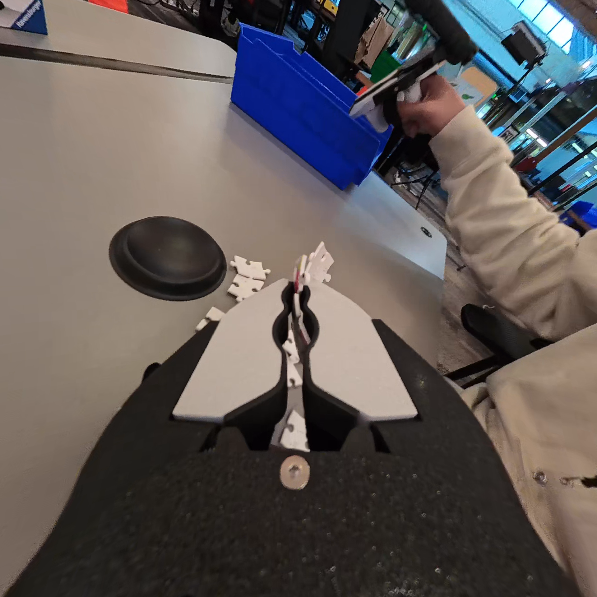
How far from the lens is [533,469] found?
0.863ft

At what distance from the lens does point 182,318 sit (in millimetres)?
195

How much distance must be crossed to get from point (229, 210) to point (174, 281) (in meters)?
0.13

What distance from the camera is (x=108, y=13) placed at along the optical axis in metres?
0.41

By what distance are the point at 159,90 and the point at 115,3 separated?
1619mm

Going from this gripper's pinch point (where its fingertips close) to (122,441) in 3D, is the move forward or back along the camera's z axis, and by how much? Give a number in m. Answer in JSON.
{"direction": "back", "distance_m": 0.085}

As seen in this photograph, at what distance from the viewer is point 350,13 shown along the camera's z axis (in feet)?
5.25

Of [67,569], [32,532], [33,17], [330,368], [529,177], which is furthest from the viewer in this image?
[529,177]

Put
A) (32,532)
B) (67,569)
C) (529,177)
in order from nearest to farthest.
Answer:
1. (67,569)
2. (32,532)
3. (529,177)

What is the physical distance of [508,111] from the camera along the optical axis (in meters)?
4.65

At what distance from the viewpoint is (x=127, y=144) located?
10.64 inches

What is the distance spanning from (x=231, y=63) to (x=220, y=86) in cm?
16.7

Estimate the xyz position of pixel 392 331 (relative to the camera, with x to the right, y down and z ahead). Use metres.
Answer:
(0.033, 0.012, 0.089)

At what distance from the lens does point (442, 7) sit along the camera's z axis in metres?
0.33

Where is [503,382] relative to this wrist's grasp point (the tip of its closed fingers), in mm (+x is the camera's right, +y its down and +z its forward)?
(273, 121, 189)

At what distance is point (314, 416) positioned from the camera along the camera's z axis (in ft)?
0.24

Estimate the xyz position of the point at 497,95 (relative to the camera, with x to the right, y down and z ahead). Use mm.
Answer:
(3326, -3399, 4189)

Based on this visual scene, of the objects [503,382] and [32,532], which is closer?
[32,532]

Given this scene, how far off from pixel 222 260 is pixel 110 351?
0.11m

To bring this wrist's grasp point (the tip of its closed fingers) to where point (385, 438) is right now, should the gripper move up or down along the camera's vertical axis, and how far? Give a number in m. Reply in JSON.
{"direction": "down", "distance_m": 0.042}

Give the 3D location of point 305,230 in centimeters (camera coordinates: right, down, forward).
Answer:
(1.0, -9.4, 34.7)

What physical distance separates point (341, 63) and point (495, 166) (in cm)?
178.7

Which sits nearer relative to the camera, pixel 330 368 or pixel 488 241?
pixel 330 368

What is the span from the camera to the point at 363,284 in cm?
34.2

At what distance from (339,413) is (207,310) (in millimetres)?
169

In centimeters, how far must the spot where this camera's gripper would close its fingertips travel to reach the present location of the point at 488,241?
38.3

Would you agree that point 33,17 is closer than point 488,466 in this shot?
No
